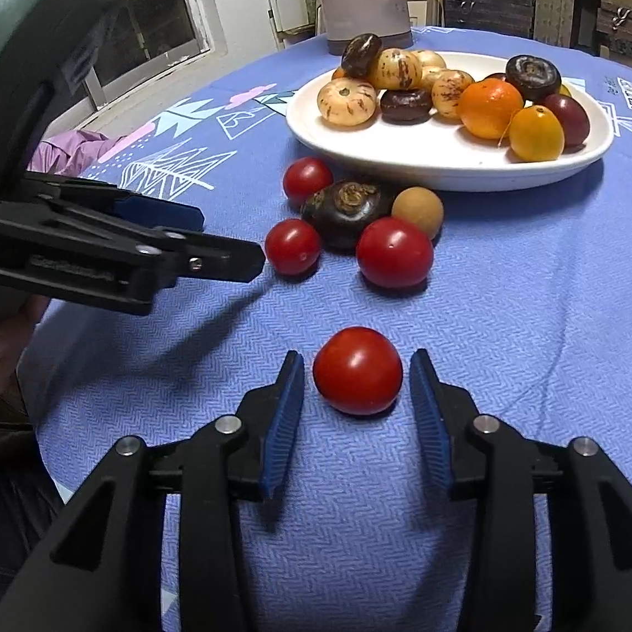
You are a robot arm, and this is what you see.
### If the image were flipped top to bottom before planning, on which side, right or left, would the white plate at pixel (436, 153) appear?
Right.

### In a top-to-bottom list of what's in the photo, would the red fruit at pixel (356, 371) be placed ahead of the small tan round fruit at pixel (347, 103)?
No.

